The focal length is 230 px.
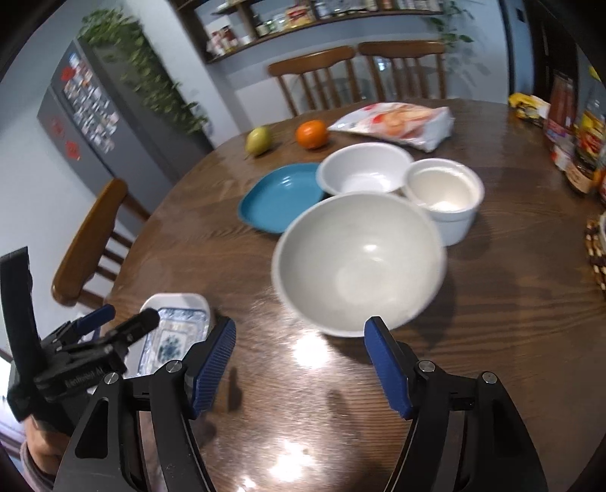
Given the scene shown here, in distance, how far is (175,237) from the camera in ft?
1.321

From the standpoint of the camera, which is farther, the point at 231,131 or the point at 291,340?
the point at 231,131

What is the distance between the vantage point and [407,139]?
30.1 centimetres

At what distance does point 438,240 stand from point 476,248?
0.295 ft

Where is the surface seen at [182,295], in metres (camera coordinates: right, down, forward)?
(-0.149, 0.046, 0.265)

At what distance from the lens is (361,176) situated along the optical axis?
0.307m

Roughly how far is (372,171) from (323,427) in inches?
12.23

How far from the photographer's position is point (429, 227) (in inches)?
6.78

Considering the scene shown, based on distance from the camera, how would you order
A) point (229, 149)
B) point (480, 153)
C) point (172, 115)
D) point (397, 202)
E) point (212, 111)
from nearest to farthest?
point (397, 202) < point (480, 153) < point (229, 149) < point (172, 115) < point (212, 111)

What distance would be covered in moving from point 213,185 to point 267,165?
130 mm

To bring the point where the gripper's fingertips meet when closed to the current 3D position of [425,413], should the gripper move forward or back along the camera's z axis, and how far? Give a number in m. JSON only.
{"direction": "back", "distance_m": 0.077}

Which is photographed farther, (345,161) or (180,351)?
(345,161)

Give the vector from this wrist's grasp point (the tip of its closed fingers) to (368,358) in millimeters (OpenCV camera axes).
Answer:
(58, 50, 55)

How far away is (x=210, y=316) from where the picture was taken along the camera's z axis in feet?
0.772

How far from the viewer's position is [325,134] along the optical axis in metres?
0.381

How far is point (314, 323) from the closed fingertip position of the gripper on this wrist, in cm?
3.6

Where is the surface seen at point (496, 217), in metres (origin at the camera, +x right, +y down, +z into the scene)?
(0.239, -0.052, 0.208)

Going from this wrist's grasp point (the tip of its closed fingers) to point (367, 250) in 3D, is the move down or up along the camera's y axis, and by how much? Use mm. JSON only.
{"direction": "up", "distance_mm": 46}

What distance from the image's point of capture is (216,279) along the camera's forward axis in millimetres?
298

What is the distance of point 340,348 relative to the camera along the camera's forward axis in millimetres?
198

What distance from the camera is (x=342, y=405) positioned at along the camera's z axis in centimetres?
16.7

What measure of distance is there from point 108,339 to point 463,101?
0.769 m

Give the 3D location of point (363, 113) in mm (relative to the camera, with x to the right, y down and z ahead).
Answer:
(133, -313, 418)

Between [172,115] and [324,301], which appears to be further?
[172,115]

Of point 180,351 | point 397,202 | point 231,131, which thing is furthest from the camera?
point 231,131

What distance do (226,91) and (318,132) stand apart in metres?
1.156

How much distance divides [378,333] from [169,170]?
4.406ft
